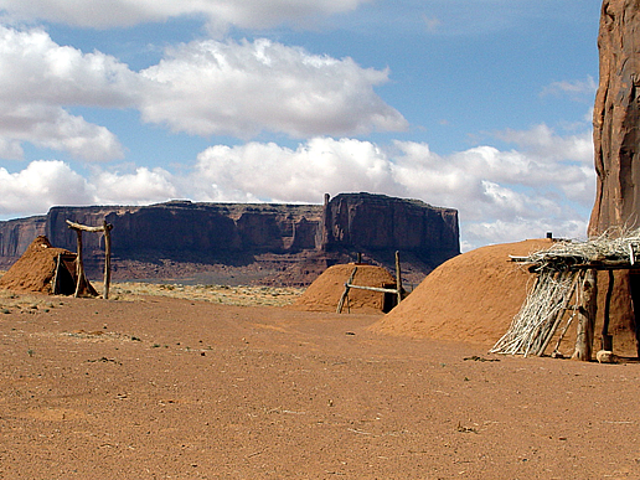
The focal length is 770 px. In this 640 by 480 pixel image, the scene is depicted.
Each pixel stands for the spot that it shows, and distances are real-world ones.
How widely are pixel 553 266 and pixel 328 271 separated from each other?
61.4 feet

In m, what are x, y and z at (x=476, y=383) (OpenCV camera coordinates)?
(2.13, 1.95, 10.37)

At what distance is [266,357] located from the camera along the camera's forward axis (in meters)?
12.7

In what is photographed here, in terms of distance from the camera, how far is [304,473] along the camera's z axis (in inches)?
234

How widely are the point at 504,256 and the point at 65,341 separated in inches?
372

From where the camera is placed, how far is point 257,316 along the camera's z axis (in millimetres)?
24738

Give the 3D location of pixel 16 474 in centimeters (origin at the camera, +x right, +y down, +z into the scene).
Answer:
(-215, 167, 568)

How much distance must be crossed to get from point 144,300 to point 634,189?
93.7 ft

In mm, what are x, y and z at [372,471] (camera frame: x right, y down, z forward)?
(412, 1800, 6006)

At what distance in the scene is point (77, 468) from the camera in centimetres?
590

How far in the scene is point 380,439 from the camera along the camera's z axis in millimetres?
7073

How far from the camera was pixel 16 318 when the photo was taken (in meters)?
17.9

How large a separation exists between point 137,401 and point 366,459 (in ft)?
10.3

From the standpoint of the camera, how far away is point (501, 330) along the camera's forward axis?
16.1 metres

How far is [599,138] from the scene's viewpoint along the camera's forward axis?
4632cm

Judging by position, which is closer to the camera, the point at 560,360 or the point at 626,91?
the point at 560,360

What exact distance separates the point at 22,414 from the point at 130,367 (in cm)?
329

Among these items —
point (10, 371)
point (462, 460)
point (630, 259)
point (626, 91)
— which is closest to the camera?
point (462, 460)

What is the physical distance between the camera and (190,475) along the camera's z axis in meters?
5.82

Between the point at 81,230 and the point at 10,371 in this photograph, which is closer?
the point at 10,371

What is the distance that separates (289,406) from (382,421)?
1154mm

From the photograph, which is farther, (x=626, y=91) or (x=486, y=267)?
(x=626, y=91)

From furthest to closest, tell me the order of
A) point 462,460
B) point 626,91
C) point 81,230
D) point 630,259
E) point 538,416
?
point 626,91 > point 81,230 > point 630,259 > point 538,416 > point 462,460
